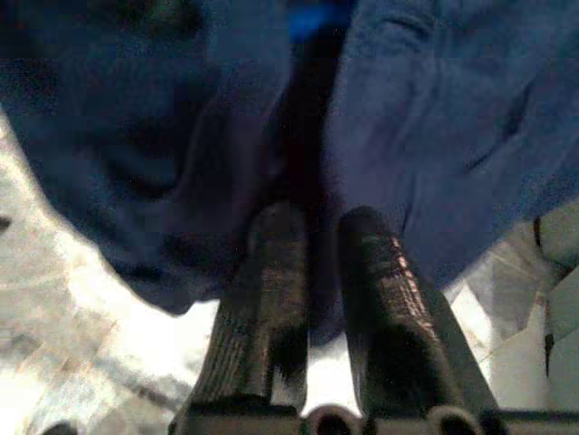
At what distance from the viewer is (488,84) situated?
11.9cm

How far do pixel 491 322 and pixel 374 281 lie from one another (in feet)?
3.18

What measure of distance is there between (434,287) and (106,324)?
76.2cm

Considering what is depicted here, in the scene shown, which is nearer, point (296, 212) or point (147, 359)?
point (296, 212)

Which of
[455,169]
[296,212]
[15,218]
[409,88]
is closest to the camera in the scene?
[296,212]

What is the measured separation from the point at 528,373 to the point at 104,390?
2.895ft

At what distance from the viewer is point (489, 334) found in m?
0.86

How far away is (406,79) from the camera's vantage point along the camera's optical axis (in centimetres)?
10.4

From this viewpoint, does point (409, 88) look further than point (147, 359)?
No

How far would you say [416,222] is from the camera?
13.3 cm

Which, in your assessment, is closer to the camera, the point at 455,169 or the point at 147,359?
the point at 455,169

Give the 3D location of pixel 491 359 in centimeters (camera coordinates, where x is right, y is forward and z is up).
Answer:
(46.0, 82.8, -33.1)

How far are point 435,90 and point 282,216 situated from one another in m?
0.07

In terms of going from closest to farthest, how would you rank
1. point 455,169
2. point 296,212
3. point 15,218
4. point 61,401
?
point 296,212
point 455,169
point 61,401
point 15,218

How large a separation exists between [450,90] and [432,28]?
19mm

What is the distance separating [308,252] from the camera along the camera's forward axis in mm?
70

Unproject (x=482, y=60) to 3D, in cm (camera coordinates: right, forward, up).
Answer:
(6.1, 11.6, 4.8)

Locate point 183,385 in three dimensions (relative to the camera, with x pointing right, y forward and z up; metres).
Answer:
(-0.191, 0.667, -0.314)

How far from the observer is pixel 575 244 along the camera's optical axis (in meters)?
0.85

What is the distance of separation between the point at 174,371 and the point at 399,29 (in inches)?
28.06

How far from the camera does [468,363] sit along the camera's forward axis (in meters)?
0.06

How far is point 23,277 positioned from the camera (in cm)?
72.4

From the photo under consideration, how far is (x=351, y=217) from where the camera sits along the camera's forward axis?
0.08 m
